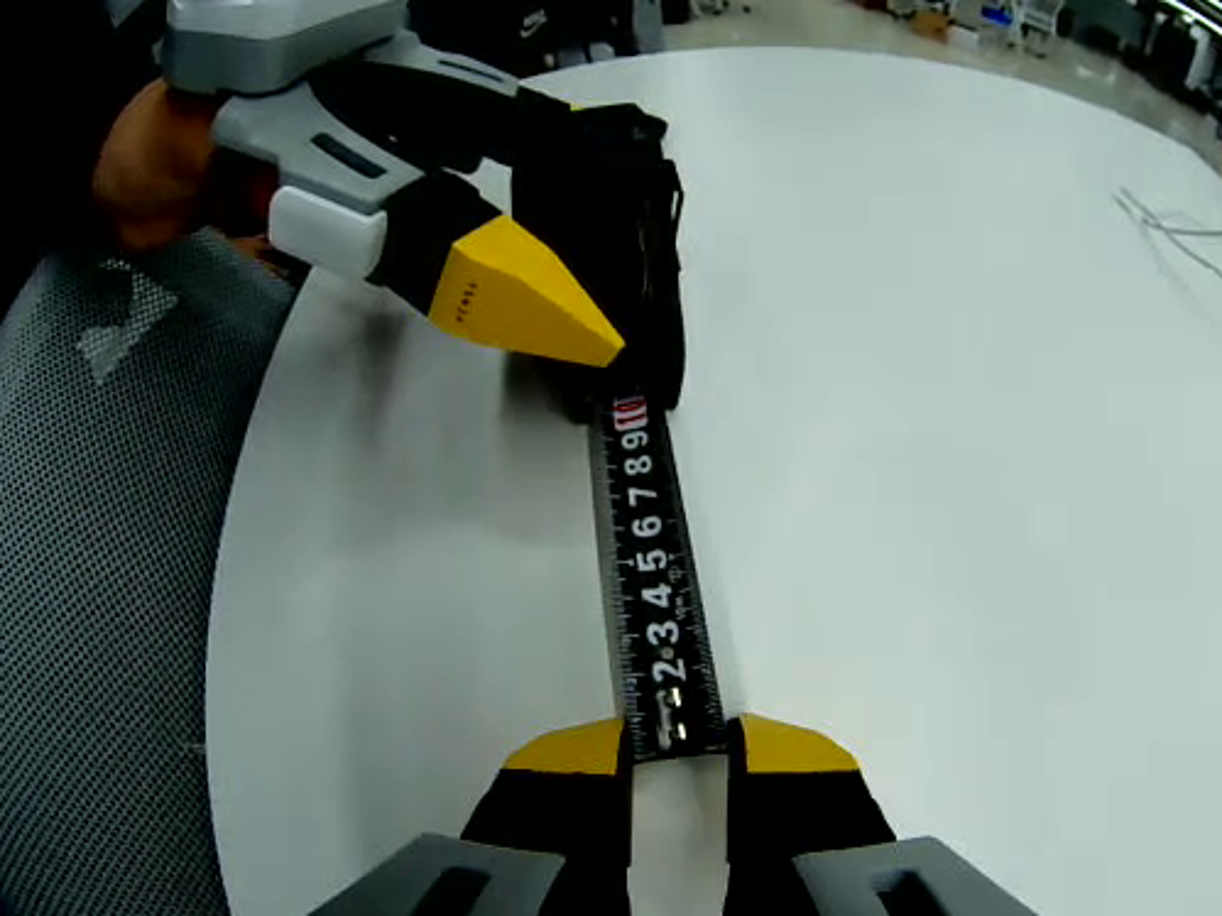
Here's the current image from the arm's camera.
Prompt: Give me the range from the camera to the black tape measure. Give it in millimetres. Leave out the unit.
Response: 108

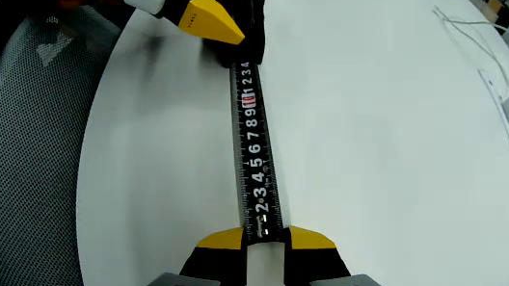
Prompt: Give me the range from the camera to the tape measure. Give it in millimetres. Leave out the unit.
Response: 116

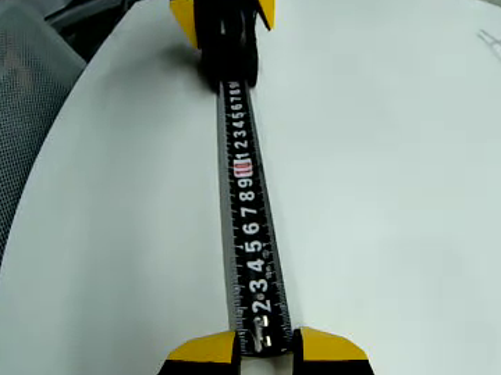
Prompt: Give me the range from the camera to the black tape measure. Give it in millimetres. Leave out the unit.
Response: 117

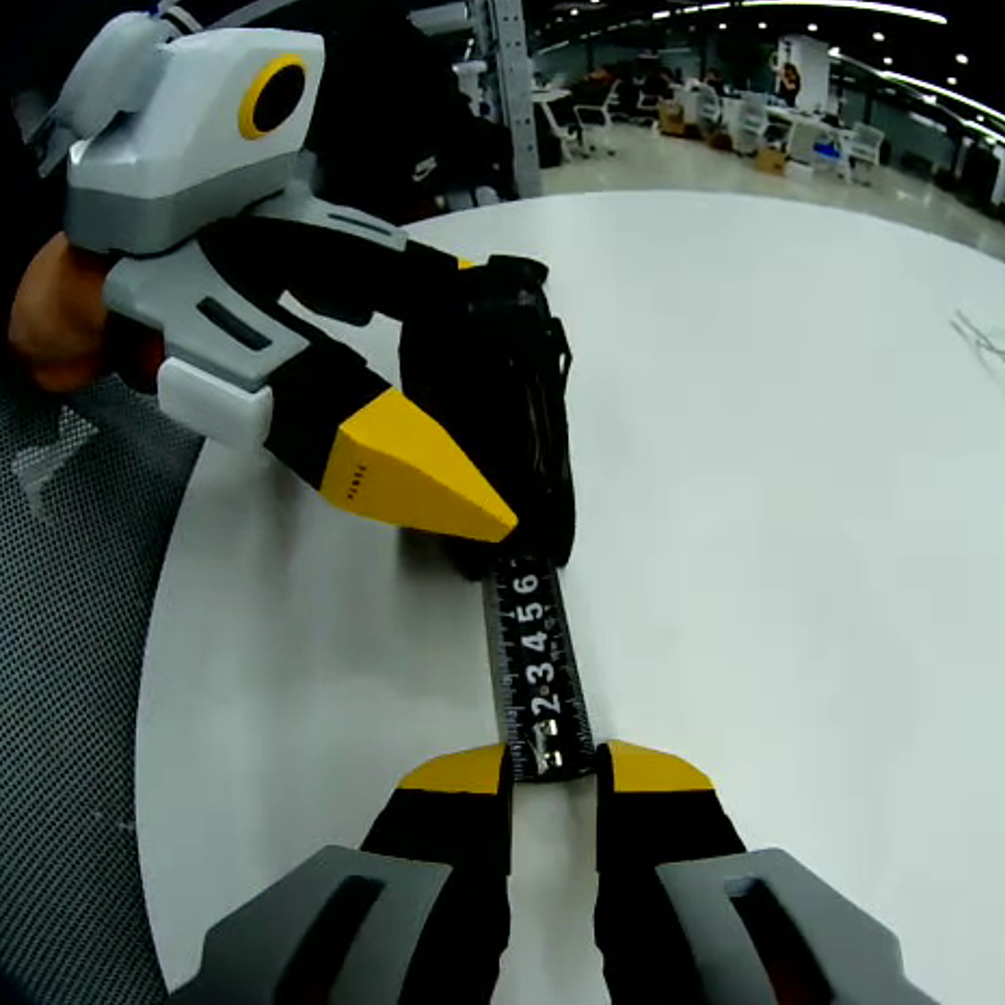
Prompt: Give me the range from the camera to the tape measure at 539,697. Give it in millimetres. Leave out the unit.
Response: 116

